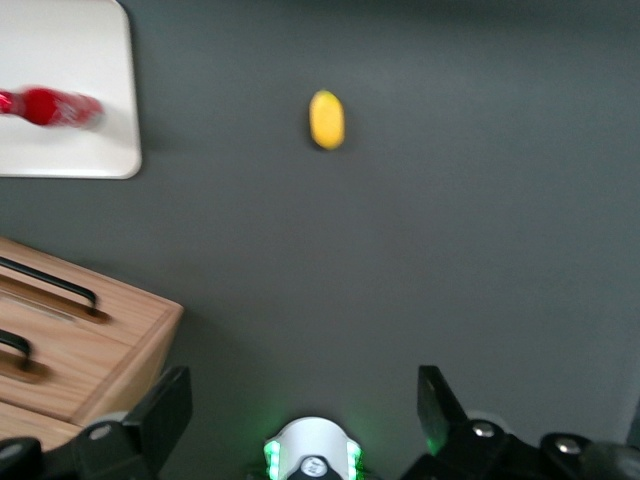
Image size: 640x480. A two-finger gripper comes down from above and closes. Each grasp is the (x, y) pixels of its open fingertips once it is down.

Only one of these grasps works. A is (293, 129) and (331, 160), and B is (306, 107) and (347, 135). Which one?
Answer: B

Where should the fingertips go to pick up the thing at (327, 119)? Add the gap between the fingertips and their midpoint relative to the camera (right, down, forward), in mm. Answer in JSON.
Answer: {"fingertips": [[305, 122], [348, 121]], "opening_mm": 69, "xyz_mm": [3, -190, 614]}

